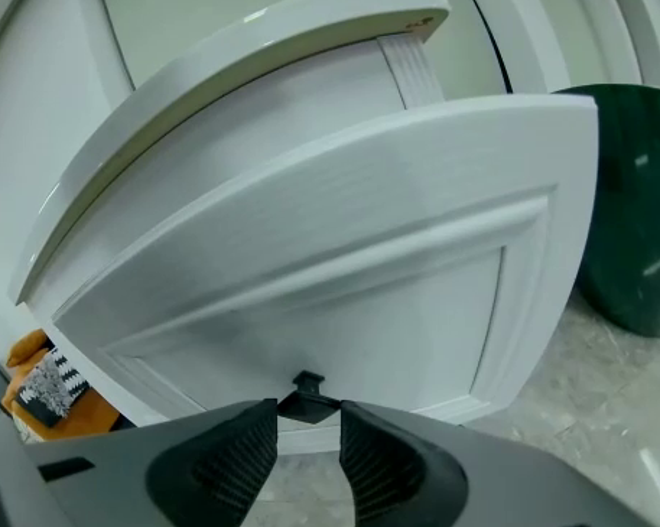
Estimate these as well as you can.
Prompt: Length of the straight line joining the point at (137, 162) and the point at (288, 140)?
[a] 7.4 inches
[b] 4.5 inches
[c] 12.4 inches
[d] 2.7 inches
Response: [a] 7.4 inches

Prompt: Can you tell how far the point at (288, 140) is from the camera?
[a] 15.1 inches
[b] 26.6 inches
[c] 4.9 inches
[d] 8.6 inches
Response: [d] 8.6 inches

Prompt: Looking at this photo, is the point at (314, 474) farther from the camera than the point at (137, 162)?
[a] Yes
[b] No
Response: [a] Yes

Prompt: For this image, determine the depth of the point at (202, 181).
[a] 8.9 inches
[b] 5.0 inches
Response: [a] 8.9 inches

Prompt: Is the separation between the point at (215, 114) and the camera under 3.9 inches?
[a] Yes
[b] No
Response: [b] No

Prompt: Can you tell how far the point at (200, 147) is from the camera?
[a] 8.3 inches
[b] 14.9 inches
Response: [a] 8.3 inches

